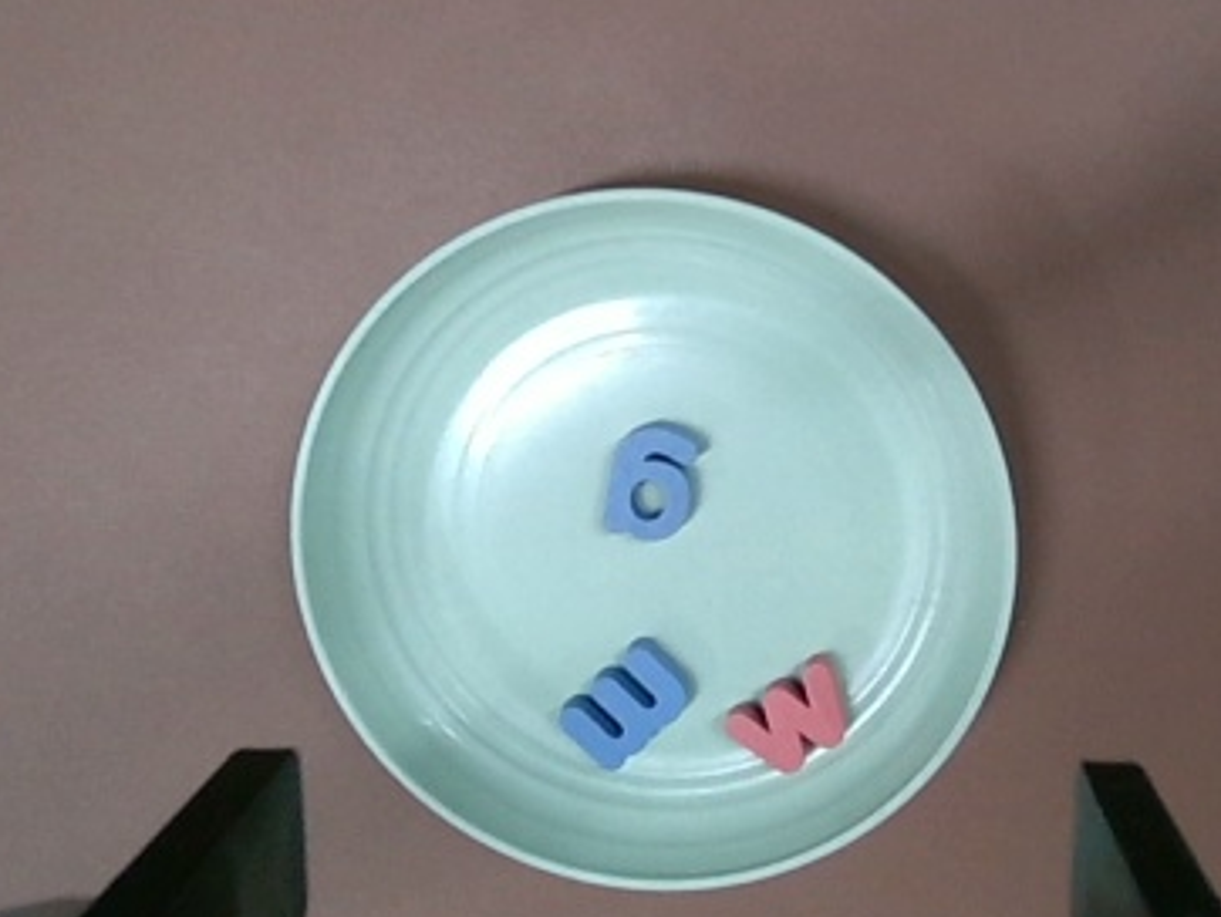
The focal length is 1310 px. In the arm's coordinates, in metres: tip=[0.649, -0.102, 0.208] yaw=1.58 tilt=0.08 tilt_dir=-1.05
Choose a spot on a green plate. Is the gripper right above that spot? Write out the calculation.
Green plate: at (413, 520)
Where the gripper would land: (791, 458)
Gap right in the picture ≈ -0.110 m
Gap up in the picture ≈ -0.017 m
Picture right, in the arm's axes = (cos(yaw), sin(yaw)) = (cos(1.58), sin(1.58)) = (-0.009, 1.000)
Picture up, in the arm's axes = (-sin(yaw), cos(yaw)) = (-1.000, -0.009)
Move = gap right · picture right + gap up · picture up = -0.110 · (-0.009, 1.000) + (-0.017) · (-1.000, -0.009) = (0.018, -0.110) m
Target = tip + move = (0.649, -0.102) + (0.018, -0.110) = (0.667, -0.212) m
Distance to move = √(0.018² + (-0.110)²) = 0.111 m
Lined up (within 0.02 m)? 0.111 ≥ 0.02, so no
